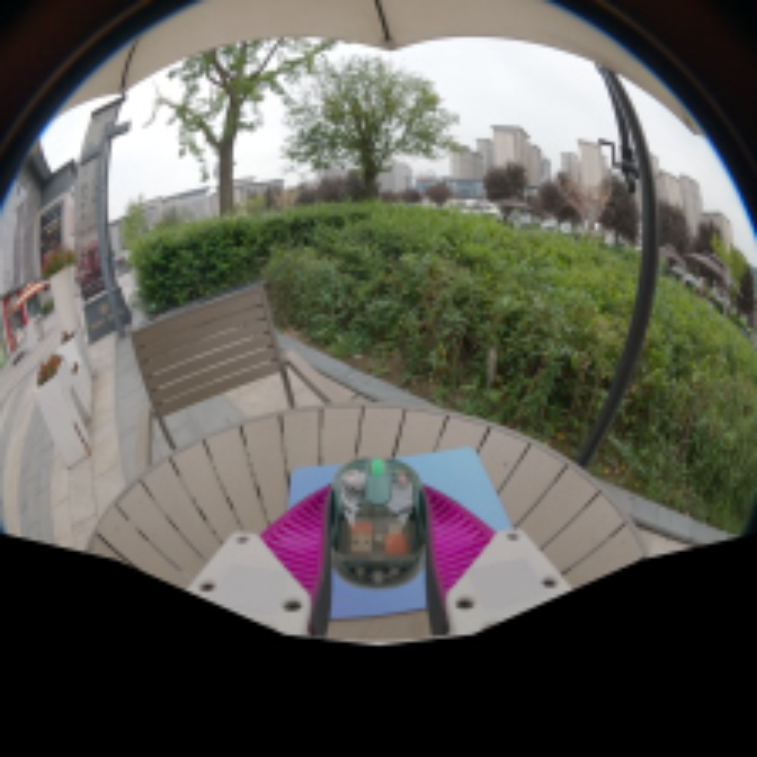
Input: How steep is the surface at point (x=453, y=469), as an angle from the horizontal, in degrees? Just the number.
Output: 1
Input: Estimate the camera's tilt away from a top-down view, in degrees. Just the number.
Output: 57
